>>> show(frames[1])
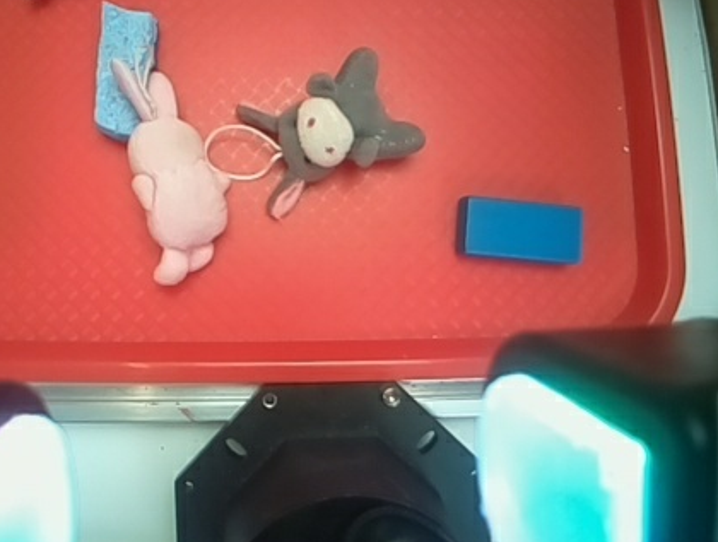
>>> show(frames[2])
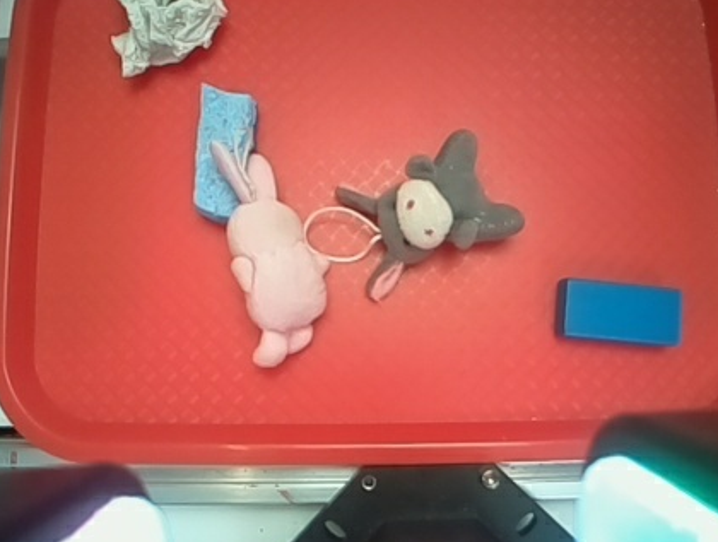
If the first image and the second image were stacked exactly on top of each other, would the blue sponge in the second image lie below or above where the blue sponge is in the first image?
below
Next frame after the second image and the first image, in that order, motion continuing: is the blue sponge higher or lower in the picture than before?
higher
